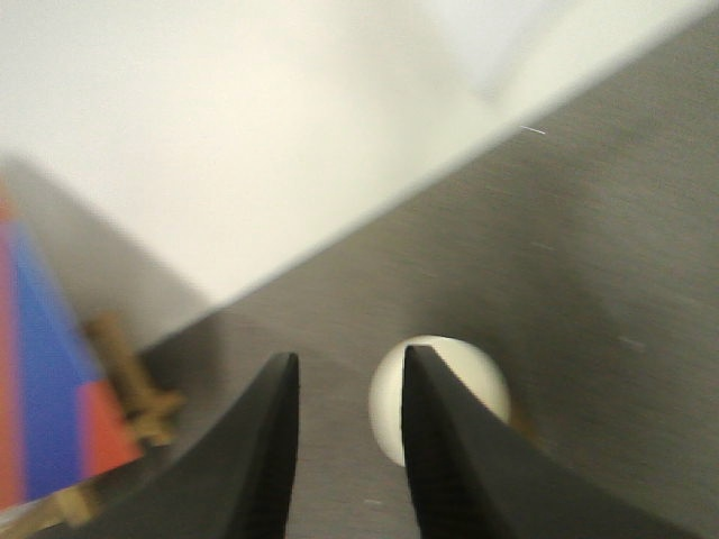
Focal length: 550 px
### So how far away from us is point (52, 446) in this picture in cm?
I'd say 48.2 centimetres.

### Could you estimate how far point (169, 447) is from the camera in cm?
I'd estimate 66.5 centimetres.

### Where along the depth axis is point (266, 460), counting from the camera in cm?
It's 7.8 centimetres away.

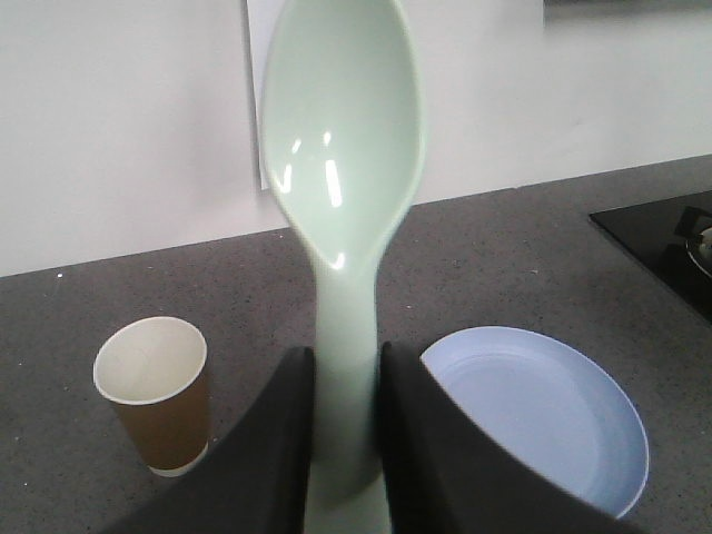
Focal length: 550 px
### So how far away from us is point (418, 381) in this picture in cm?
I'd say 9.8 centimetres.

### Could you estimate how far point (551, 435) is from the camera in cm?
I'd estimate 53.3 centimetres.

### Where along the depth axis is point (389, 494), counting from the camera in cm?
It's 10.3 centimetres away.

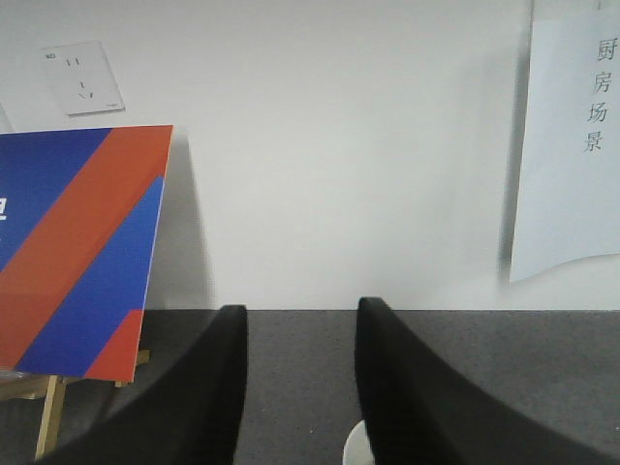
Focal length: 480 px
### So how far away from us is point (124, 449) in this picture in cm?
I'd say 6.1 centimetres.

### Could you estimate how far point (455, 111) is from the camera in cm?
I'd estimate 56.4 centimetres.

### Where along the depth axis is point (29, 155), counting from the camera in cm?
It's 63.3 centimetres away.

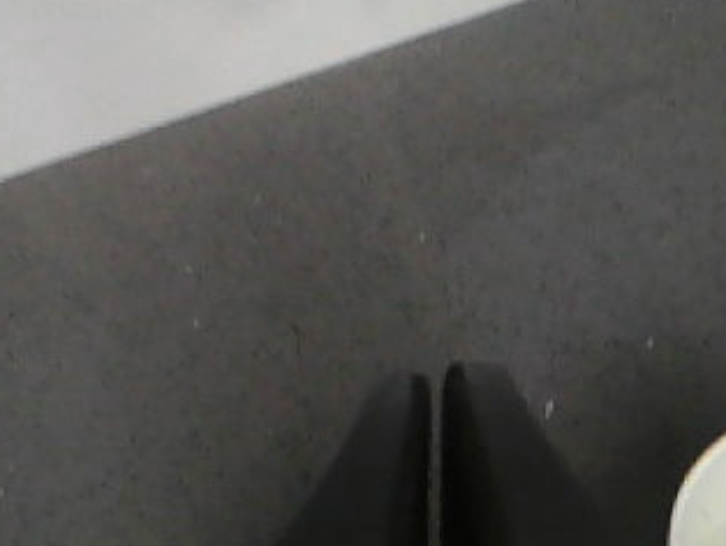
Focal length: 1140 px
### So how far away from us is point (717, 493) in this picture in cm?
I'd say 33.6 centimetres.

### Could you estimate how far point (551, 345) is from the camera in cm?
I'd estimate 50.5 centimetres.

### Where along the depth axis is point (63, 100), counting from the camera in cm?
It's 62.4 centimetres away.

